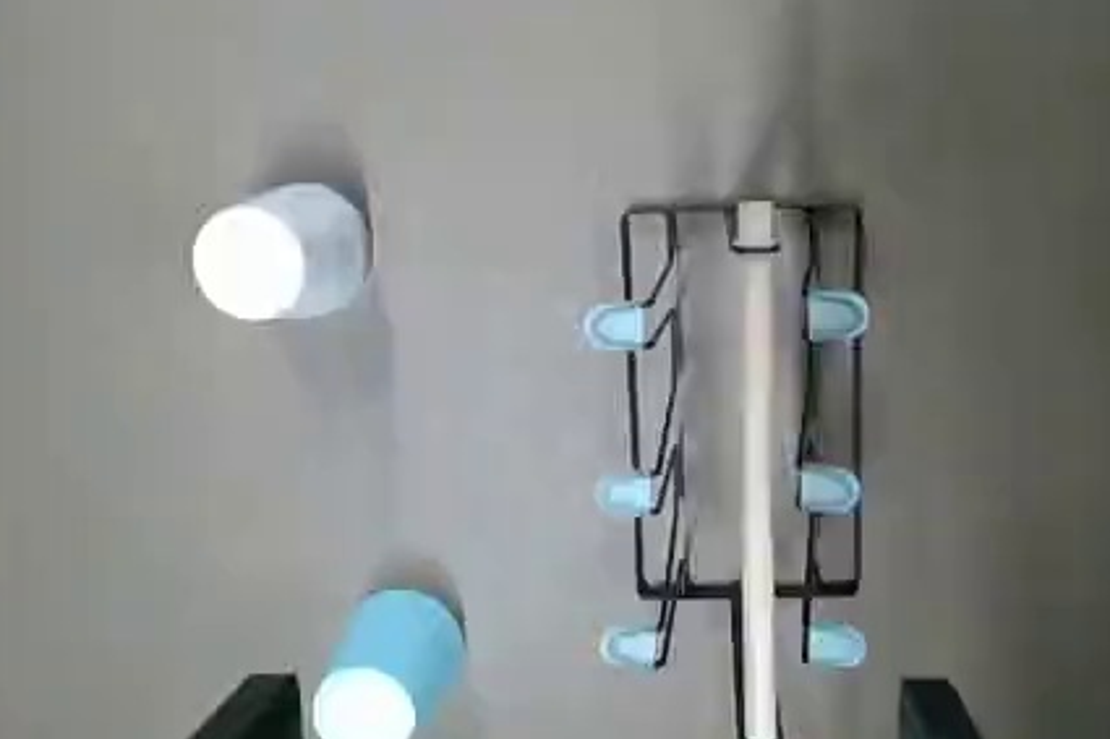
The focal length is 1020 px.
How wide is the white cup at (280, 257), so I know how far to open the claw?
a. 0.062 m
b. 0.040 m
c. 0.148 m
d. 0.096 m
d. 0.096 m
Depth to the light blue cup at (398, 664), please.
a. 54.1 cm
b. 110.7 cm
a. 54.1 cm
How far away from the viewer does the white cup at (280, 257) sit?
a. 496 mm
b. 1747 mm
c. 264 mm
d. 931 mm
a. 496 mm
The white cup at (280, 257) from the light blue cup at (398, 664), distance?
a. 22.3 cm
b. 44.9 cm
a. 22.3 cm
